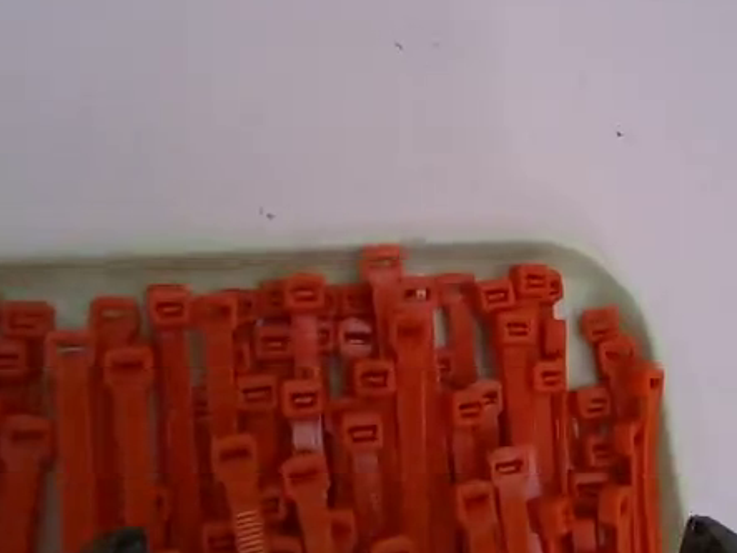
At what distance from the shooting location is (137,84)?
0.17 metres

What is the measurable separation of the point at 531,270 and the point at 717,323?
0.226 feet

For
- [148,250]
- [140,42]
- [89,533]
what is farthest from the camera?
[140,42]

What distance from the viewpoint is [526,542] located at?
140mm

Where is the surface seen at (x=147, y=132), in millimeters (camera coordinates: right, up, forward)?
(-53, 35, 164)

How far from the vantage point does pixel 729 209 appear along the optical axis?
0.643 ft

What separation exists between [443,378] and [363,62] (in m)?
0.09

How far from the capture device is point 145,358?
13.7cm

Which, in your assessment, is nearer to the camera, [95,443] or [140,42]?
[95,443]

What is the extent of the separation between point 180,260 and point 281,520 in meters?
0.06

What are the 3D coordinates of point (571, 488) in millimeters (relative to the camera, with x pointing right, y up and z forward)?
(49, -51, 151)

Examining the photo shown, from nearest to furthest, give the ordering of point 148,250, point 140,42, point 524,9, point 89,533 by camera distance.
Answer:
point 89,533
point 148,250
point 140,42
point 524,9

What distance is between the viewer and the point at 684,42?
0.689 feet

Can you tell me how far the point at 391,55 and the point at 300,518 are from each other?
0.12 m

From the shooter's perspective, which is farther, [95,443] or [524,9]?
[524,9]

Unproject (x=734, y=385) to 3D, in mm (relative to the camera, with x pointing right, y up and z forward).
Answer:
(107, -32, 180)

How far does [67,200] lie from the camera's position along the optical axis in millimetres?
155

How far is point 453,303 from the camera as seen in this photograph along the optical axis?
162mm

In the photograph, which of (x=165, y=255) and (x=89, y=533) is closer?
(x=89, y=533)

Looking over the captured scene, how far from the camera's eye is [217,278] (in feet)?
0.49

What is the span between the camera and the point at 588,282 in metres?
0.17

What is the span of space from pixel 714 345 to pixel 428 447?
0.10m

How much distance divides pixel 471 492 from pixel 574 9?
5.99 inches
